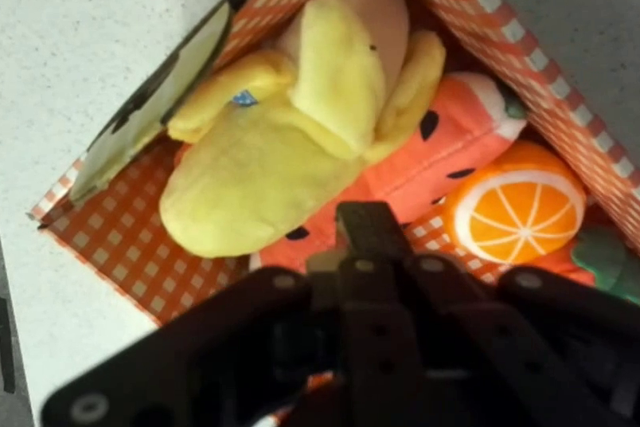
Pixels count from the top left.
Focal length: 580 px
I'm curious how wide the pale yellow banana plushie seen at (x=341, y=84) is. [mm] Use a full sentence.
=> In reality, the pale yellow banana plushie seen at (x=341, y=84) is 55 mm wide.
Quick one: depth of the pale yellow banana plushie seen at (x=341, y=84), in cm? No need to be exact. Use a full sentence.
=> The estimated depth of the pale yellow banana plushie seen at (x=341, y=84) from the camera is 17 cm.
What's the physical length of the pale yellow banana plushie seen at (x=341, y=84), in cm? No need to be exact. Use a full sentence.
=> The actual length of the pale yellow banana plushie seen at (x=341, y=84) is close to 11 cm.
